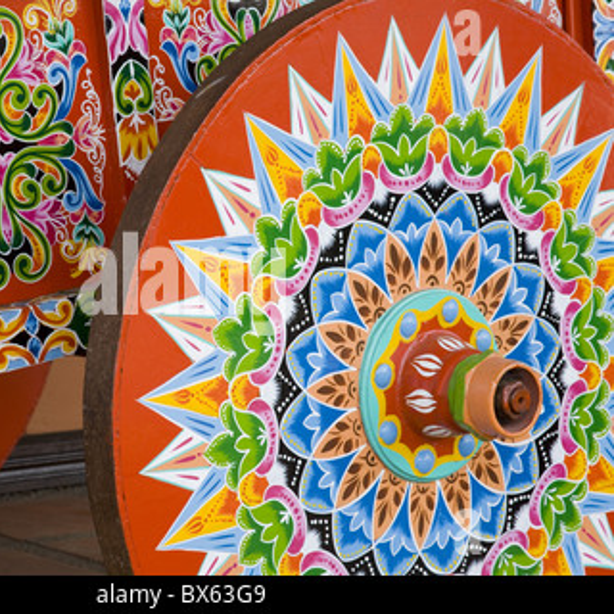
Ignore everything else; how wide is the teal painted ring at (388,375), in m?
0.290m.
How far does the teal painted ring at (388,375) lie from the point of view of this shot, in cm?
308.6cm.
